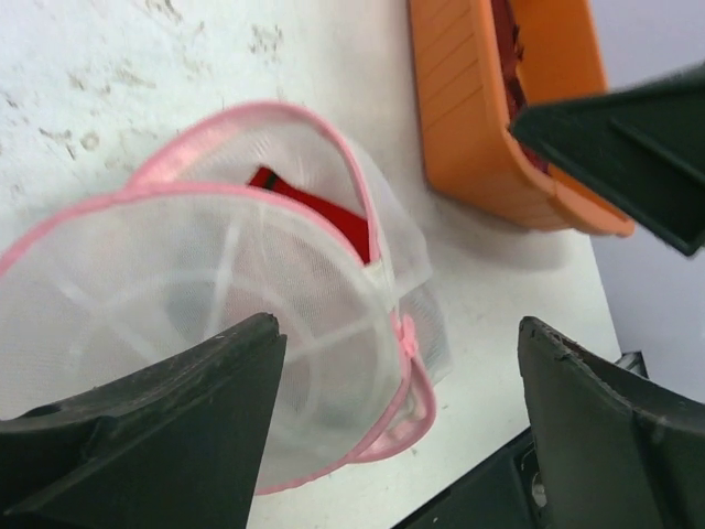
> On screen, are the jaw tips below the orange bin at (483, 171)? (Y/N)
Y.
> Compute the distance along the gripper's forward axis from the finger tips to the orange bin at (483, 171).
0.222 meters ahead.
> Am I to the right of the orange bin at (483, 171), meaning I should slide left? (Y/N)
N
